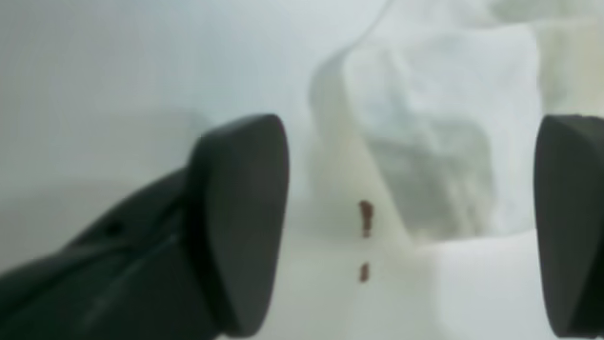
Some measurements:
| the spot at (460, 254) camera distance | 141 mm |
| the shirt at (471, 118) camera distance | 147 mm |
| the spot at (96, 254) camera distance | 76 mm |
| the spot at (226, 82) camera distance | 165 mm |
